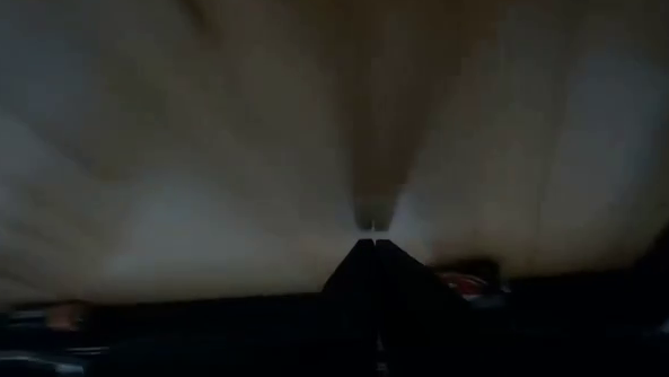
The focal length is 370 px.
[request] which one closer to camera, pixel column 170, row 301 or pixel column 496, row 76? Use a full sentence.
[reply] Depth-wise, of pixel column 170, row 301 and pixel column 496, row 76, the nearer is pixel column 496, row 76.
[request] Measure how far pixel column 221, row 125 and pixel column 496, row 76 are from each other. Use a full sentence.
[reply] Going straight from pixel column 221, row 125 to pixel column 496, row 76 covers 5.3 centimeters.
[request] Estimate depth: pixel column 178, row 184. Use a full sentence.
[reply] Pixel column 178, row 184 appears at a camera distance of 9.3 centimeters.
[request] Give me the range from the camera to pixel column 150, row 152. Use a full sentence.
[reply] The z-distance from the camera to pixel column 150, row 152 is 8.3 centimeters.
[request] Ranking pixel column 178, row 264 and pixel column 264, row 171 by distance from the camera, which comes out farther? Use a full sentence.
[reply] Measured from the camera, the farther of pixel column 178, row 264 and pixel column 264, row 171 is pixel column 178, row 264.
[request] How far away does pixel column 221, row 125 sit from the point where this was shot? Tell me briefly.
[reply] Pixel column 221, row 125 is at a depth of 7.5 centimeters.
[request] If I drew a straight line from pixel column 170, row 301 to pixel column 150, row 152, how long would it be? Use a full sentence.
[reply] The vector from pixel column 170, row 301 to pixel column 150, row 152 has a length of 11.6 centimeters.
